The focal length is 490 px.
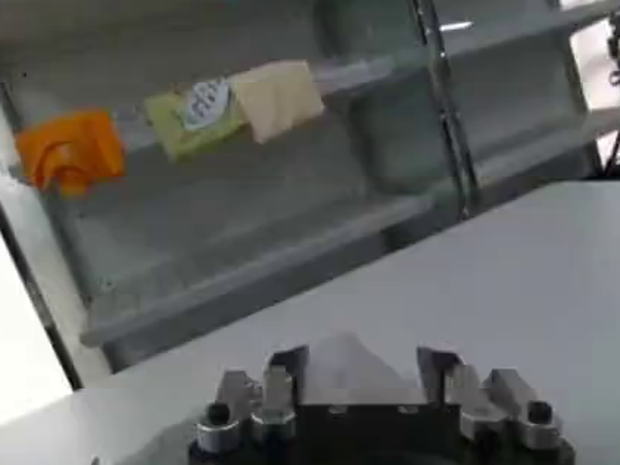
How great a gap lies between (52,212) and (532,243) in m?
1.216

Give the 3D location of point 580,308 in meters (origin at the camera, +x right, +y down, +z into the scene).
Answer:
(0.211, 0.059, 0.365)

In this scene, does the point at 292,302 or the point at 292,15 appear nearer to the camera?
the point at 292,302

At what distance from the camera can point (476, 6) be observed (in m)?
1.717

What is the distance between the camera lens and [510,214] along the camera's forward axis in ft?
2.214

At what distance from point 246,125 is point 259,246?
336 millimetres

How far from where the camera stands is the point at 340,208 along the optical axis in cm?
145.2

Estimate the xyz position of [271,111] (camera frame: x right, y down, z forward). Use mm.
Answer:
(-85, -275, 1114)

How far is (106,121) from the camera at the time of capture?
3.361 feet

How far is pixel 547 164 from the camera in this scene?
70.77 inches

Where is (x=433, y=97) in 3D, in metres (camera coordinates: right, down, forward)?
(0.296, -0.322, 1.153)

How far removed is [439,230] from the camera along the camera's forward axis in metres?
1.331

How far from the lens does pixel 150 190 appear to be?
1396mm

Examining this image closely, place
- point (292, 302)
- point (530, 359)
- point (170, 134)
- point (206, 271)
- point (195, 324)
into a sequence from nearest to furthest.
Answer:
point (530, 359) < point (292, 302) < point (170, 134) < point (206, 271) < point (195, 324)

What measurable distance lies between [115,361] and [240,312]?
369mm

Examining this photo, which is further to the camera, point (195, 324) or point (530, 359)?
point (195, 324)

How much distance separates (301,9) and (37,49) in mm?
750

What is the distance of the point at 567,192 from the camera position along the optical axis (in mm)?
687

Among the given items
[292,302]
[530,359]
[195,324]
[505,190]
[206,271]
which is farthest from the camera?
[505,190]

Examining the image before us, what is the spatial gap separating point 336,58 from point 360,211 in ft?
1.707

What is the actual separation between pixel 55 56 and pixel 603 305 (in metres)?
1.414

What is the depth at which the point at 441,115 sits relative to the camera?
1158 mm

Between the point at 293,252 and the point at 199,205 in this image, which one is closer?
the point at 293,252
